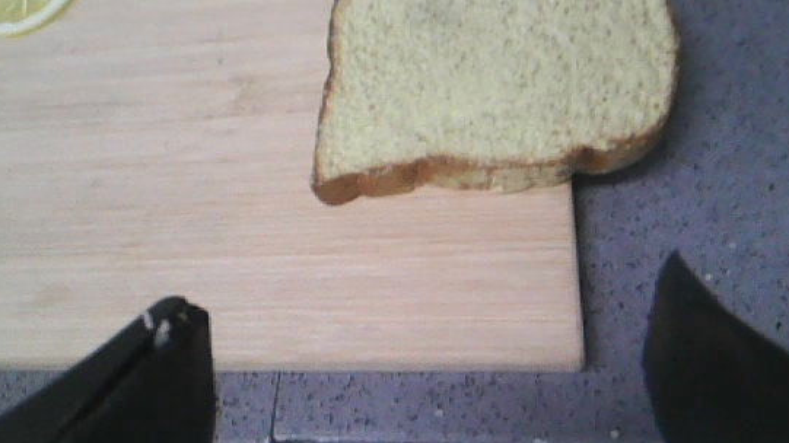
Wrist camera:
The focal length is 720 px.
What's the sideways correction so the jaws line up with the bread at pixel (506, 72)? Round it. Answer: Right 3 cm.
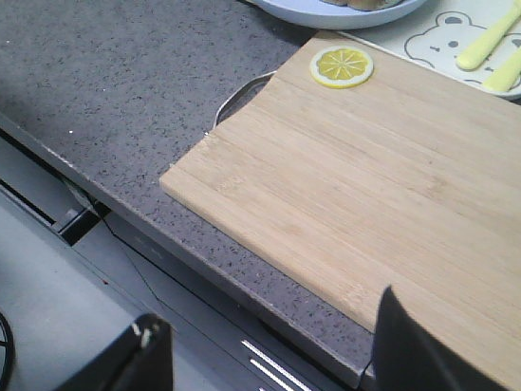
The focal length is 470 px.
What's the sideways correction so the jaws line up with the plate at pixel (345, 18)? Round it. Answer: Right 8 cm.
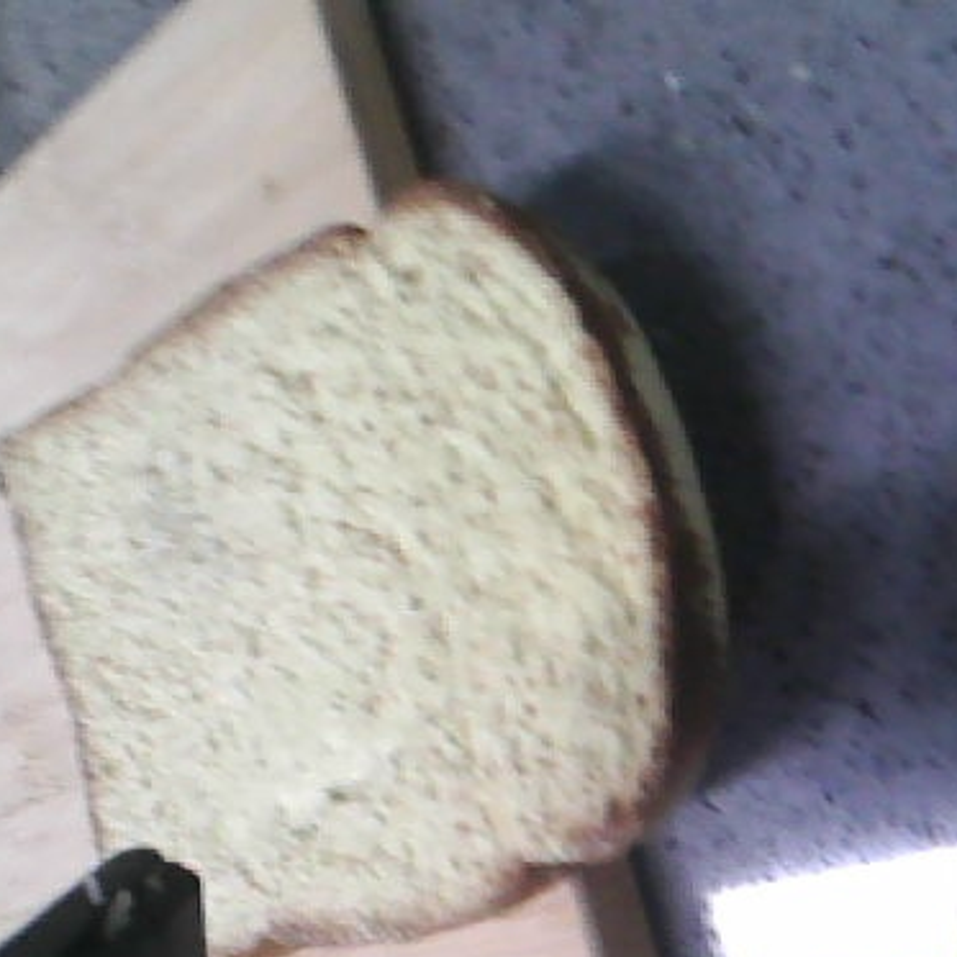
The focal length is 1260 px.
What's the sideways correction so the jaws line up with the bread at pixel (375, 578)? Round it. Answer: Left 3 cm.
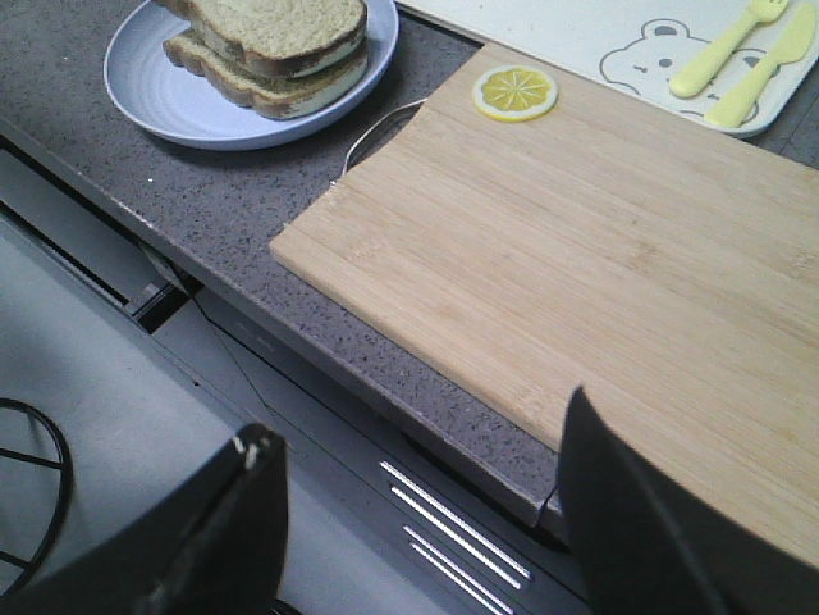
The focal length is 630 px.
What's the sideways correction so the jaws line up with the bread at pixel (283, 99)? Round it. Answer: Left 9 cm.
